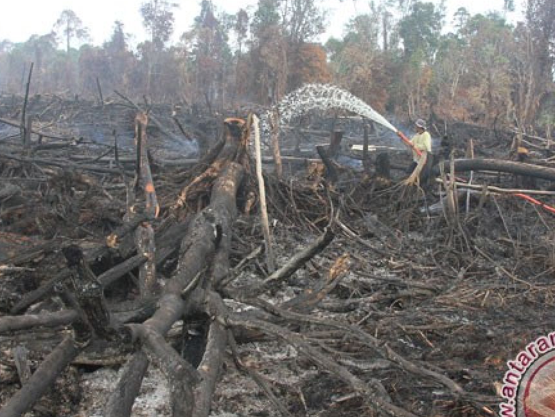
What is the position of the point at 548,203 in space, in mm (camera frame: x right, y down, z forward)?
(3683, -63, 6990)

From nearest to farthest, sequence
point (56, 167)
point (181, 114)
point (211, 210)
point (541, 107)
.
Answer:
point (211, 210)
point (56, 167)
point (181, 114)
point (541, 107)

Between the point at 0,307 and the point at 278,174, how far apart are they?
324 centimetres

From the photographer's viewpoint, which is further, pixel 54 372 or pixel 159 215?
pixel 159 215

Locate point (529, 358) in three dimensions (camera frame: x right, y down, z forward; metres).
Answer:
(1.13, 0.68, 2.30)

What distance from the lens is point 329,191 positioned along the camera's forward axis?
5.81 meters

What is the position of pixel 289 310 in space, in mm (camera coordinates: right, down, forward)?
(57, 497, 2456)

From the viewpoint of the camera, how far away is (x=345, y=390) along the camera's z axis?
2.71 m

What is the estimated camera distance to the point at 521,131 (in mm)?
11534

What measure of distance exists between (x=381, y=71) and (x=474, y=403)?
2418 cm

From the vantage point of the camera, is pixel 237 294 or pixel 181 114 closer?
pixel 237 294

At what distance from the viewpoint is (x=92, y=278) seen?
1393 millimetres

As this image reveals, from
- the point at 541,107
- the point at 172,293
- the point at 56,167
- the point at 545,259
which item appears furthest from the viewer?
the point at 541,107

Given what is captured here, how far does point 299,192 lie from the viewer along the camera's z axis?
231 inches

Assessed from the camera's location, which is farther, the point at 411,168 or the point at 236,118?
the point at 411,168

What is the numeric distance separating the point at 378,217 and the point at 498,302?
2230 mm

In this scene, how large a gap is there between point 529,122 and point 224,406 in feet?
53.4

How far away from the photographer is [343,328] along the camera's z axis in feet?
7.15

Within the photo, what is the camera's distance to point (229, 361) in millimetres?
3081

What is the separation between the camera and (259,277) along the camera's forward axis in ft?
15.0

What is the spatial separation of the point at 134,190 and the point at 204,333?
2856mm

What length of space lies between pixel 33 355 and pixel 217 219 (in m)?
1.65

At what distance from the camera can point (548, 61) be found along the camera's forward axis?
75.8 feet
